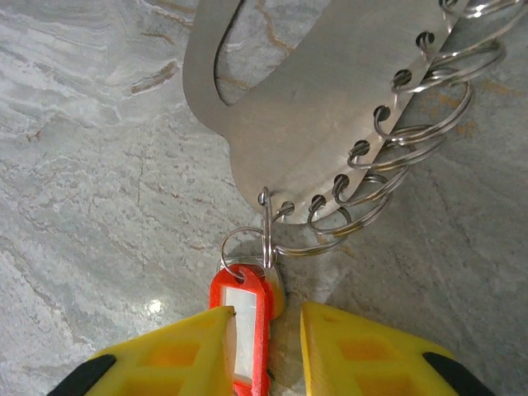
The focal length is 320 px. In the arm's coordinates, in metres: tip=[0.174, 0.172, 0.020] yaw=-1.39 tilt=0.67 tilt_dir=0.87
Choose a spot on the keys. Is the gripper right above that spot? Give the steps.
Keys: at (246, 318)
Where the gripper would land: (274, 316)
Offset right in the image ≈ -0.011 m
Offset up in the image ≈ -0.002 m
Image right, in the arm's axes = (cos(yaw), sin(yaw)) = (cos(-1.39), sin(-1.39)) = (0.180, -0.984)
Image up, in the arm's axes = (-sin(yaw), cos(yaw)) = (0.984, 0.180)
Move = offset right × image right + offset up × image up = -0.011 × (0.180, -0.984) + (-0.002) × (0.984, 0.180) = (-0.004, 0.010) m
Goal = tip + move = (0.174, 0.172) + (-0.004, 0.010) = (0.170, 0.182) m
Distance to move = √((-0.004)² + 0.010²) = 0.011 m
Lined up (within 0.02 m)? 0.011 < 0.02, so yes
